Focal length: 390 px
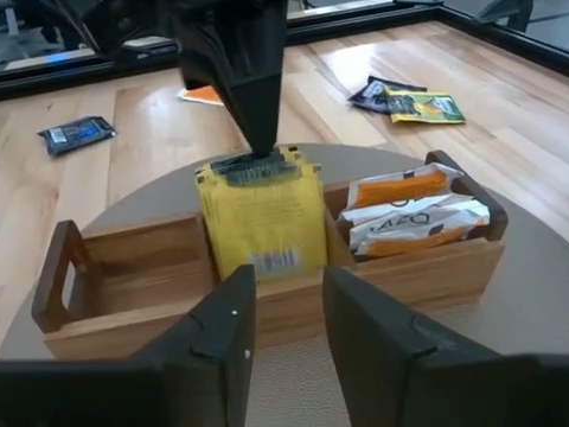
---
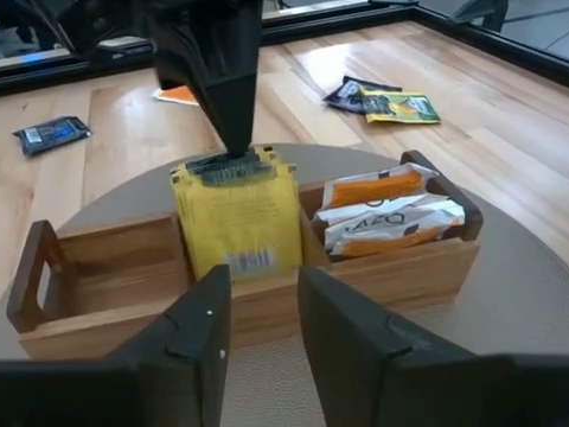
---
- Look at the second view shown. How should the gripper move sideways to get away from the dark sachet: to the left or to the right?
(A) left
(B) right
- B
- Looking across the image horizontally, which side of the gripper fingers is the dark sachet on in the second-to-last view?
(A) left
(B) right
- A
